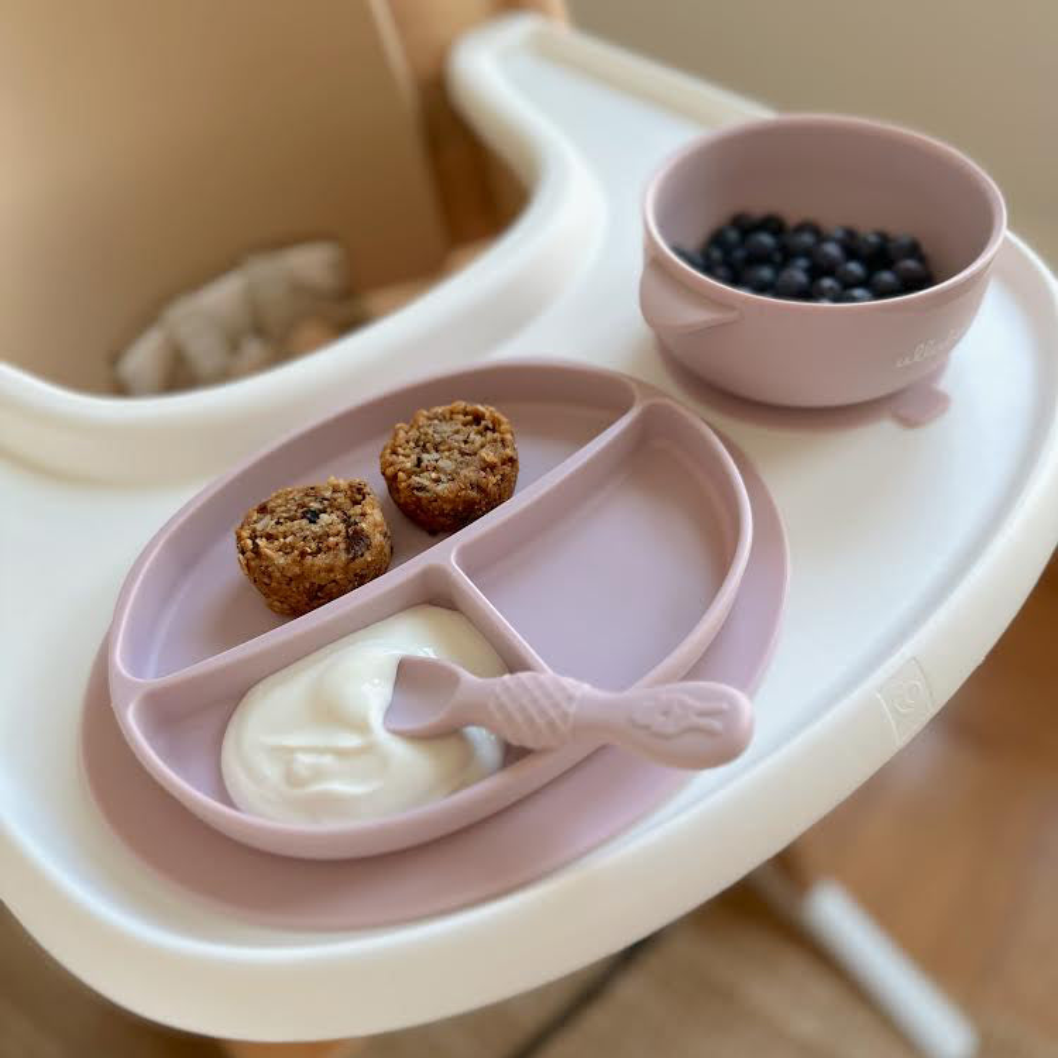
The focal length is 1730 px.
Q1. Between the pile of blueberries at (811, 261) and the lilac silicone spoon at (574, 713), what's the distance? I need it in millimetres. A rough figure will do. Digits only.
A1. 207

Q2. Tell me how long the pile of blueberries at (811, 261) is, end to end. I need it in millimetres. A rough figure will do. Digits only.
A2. 89

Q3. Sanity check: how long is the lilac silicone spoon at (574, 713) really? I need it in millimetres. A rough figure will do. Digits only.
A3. 99

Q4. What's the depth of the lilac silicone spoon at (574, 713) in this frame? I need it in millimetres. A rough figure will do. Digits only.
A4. 476

